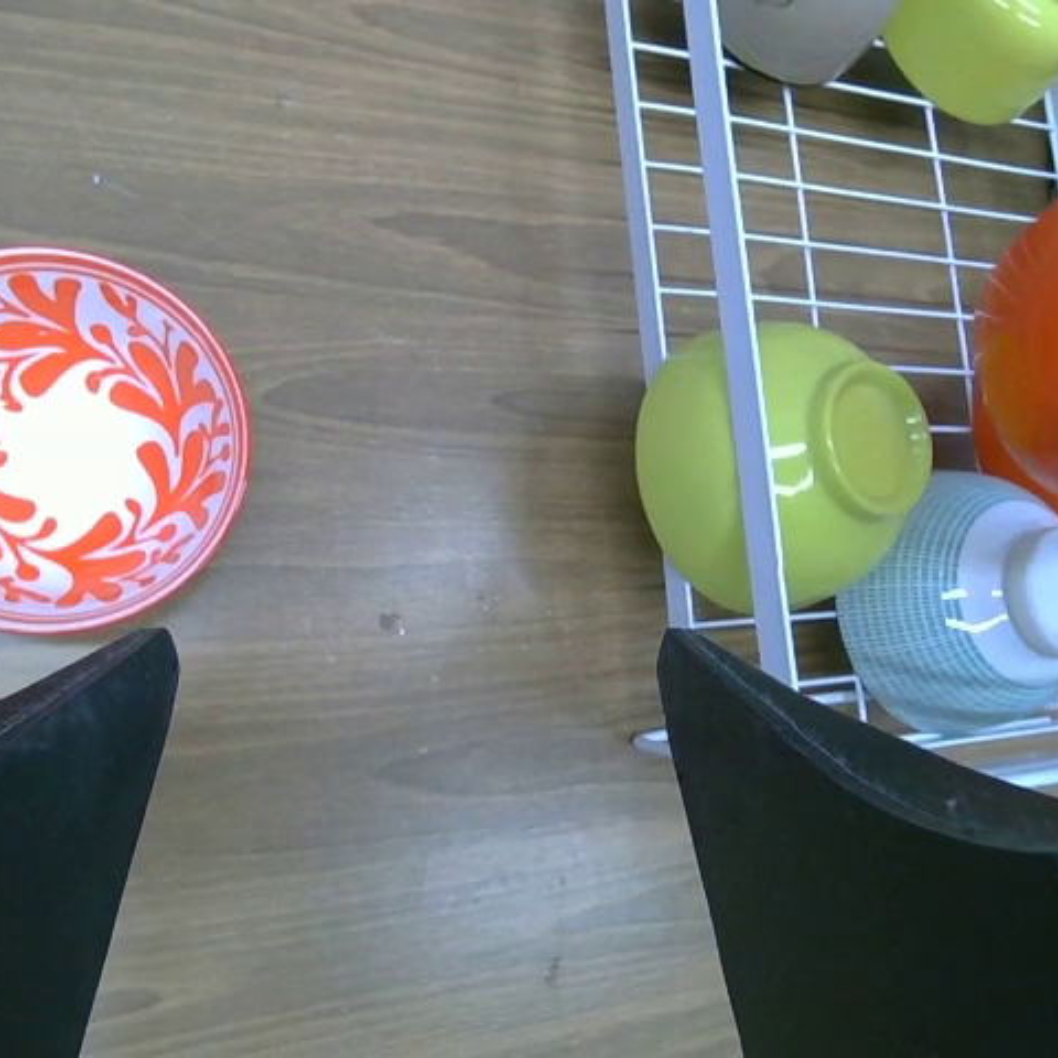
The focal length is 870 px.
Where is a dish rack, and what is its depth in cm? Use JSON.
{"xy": [845, 208], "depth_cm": 43.8}
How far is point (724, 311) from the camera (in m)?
0.281
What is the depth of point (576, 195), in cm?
38.6
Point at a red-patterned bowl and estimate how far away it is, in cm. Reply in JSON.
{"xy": [36, 413], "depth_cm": 28.8}
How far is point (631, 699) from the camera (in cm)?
36.5
